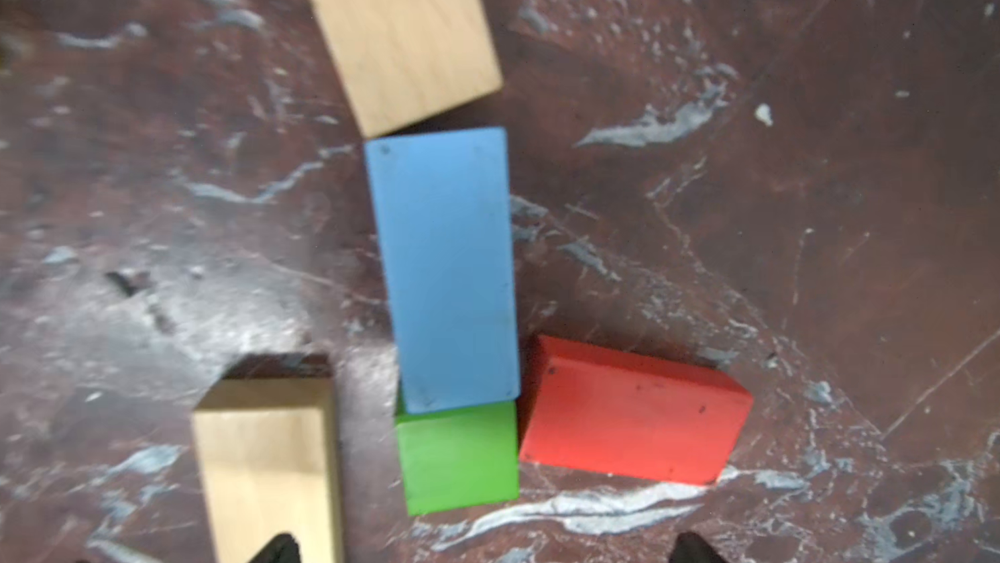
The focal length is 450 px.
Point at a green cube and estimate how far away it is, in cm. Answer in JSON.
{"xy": [456, 445], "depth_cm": 11.6}
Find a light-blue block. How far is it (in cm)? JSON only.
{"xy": [438, 177], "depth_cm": 9.4}
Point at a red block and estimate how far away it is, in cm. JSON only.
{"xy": [617, 412], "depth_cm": 11.9}
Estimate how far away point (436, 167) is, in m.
0.09
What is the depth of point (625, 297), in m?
0.12
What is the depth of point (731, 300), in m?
0.13
